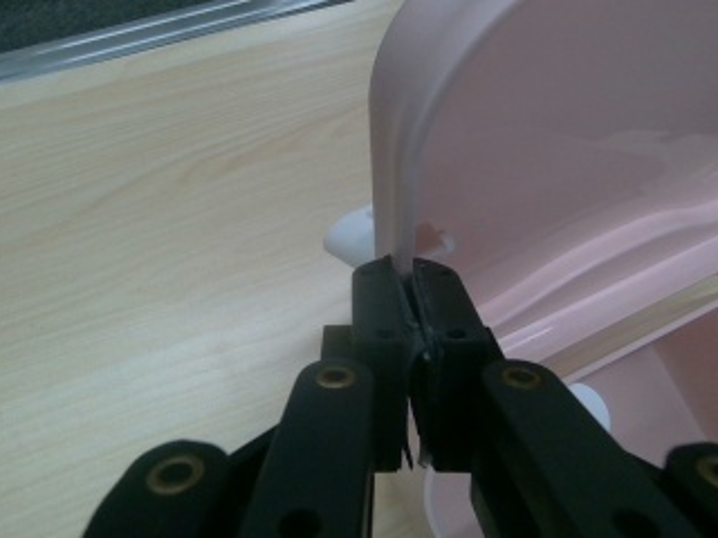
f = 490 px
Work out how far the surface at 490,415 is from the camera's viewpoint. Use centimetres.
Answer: About 7.1 cm.
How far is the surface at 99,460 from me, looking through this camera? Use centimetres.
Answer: About 28.7 cm.
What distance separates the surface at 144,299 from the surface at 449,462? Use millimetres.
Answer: About 278 mm.
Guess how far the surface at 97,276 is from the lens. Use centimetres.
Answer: About 31.4 cm.
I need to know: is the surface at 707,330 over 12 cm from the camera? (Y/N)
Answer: Y.
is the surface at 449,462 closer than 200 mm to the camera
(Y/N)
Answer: Y.
